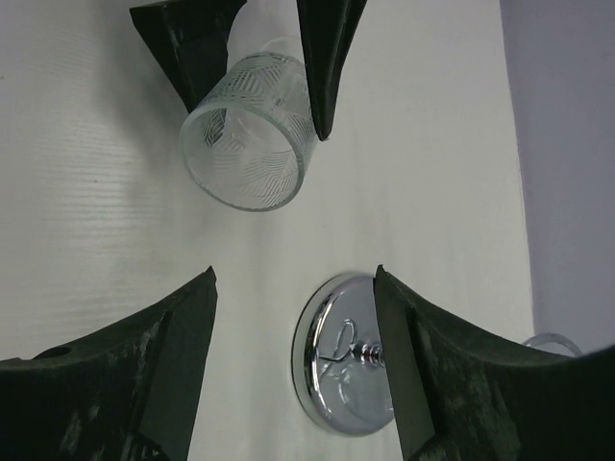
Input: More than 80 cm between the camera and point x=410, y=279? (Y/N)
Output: N
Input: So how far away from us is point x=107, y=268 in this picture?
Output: The camera depth at point x=107, y=268 is 24.3 cm.
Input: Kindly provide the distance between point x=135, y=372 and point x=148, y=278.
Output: The real-world distance between point x=135, y=372 and point x=148, y=278 is approximately 19.0 cm.
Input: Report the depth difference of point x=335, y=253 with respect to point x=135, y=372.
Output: The range offset of point x=335, y=253 beyond point x=135, y=372 is 27.8 cm.
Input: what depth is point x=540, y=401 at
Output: Point x=540, y=401 lies at roughly 4.8 cm from the camera.
